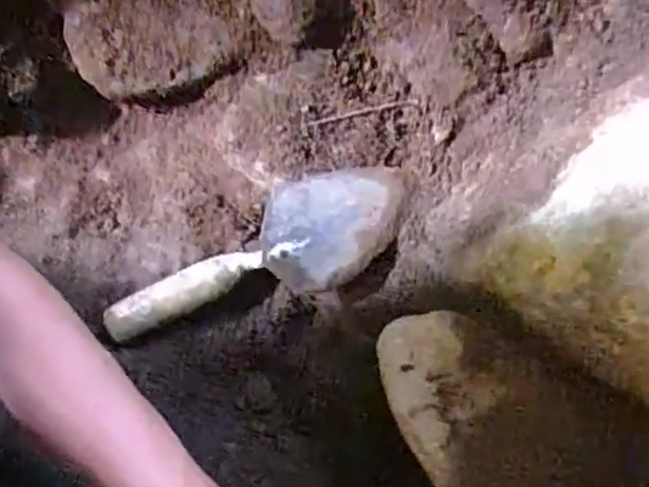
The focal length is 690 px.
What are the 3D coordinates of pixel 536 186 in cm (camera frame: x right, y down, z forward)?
(15.2, -4.1, 49.7)

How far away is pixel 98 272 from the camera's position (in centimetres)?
62.1

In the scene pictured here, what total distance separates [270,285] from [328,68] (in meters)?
0.19

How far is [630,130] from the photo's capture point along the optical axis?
48.4 centimetres

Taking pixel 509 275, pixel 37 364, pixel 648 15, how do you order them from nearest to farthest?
1. pixel 37 364
2. pixel 509 275
3. pixel 648 15

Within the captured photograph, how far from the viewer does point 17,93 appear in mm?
620

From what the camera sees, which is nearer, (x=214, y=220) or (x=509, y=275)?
(x=509, y=275)

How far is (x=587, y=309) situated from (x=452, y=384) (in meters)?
0.11

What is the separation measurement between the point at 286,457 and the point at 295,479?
20mm

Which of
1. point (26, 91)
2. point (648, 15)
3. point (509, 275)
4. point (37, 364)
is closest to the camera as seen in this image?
point (37, 364)

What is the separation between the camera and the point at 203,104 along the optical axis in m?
0.59

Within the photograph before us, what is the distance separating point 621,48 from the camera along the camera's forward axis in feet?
1.77

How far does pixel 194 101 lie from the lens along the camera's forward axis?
0.60 meters

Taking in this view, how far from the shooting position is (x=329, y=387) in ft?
1.96

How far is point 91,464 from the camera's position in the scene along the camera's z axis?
0.39 metres

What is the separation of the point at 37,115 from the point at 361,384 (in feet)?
1.26

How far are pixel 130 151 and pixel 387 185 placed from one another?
0.24m

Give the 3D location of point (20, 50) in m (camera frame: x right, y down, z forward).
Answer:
(-0.268, -0.170, 0.599)

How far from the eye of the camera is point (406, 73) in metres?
0.56

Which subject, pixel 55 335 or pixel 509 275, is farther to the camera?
pixel 509 275

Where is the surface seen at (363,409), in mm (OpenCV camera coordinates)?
(34, 144, 595)

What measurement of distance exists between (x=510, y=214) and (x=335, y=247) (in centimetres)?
14.2

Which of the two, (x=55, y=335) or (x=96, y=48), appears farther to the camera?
(x=96, y=48)
